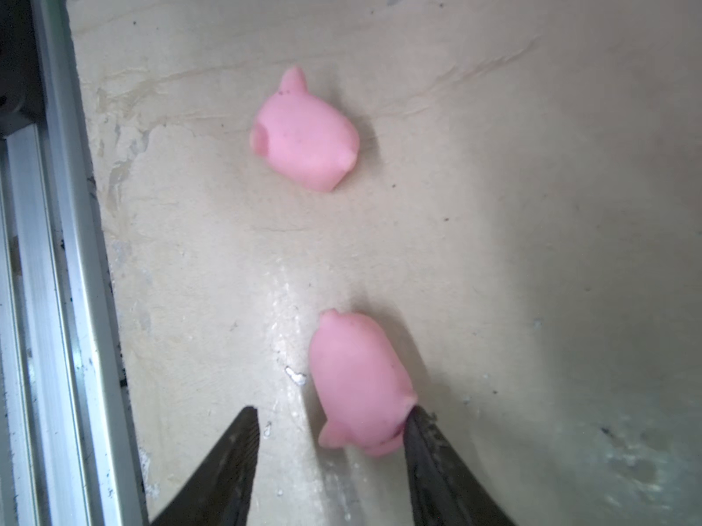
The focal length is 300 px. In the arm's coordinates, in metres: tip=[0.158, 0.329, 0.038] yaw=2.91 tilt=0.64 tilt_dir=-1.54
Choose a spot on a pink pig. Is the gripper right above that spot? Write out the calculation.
Pink pig: pixel (358, 377)
Spot straight below the gripper: (332, 421)
Error right in the image ≈ 0.009 m
Error up in the image ≈ 0.013 m
Image right, in the arm's axes = (cos(yaw), sin(yaw)) = (cos(2.91), sin(2.91)) = (-0.973, 0.230)
Image up, in the arm's axes = (-sin(yaw), cos(yaw)) = (-0.230, -0.973)
Move = error right × image right + error up × image up = 0.009 × (-0.973, 0.230) + 0.013 × (-0.230, -0.973) = (-0.012, -0.011) m
Goal = tip + move = (0.158, 0.329) + (-0.012, -0.011) = (0.146, 0.318) m
Length of the move = √((-0.012)² + (-0.011)²) = 0.016 m
Lined up (within 0.02 m)? 0.016 < 0.02, so yes
